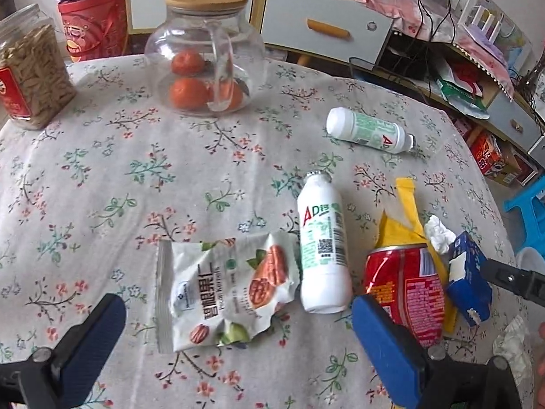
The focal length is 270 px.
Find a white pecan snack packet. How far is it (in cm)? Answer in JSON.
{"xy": [221, 292], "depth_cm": 18.3}
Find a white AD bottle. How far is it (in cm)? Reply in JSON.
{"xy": [323, 248], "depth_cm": 18.2}
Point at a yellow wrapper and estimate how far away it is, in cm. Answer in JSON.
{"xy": [416, 226], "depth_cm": 22.4}
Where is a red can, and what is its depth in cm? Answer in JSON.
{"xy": [406, 292], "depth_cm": 15.9}
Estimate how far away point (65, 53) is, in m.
0.736
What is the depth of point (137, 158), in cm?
24.1
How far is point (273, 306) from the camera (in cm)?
17.8
